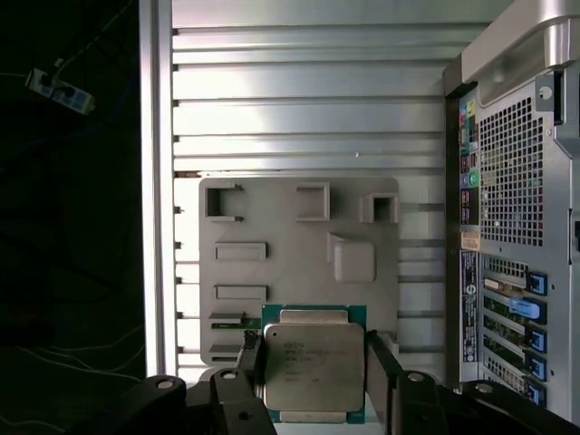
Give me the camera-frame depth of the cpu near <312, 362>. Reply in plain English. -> Approximately 0.150 m.
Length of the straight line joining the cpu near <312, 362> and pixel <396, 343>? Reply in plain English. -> Around 0.252 m, point to point.
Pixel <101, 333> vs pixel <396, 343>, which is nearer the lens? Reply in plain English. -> Pretty sure it's pixel <396, 343>.
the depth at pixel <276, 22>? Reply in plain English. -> Pixel <276, 22> sits about 0.394 m away.
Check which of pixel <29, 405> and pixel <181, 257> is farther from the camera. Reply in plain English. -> Pixel <29, 405> is farther.
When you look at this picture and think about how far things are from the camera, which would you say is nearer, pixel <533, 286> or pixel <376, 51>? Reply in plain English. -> Pixel <533, 286>.
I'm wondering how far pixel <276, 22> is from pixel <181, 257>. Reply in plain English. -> Best guess: 0.283 m.
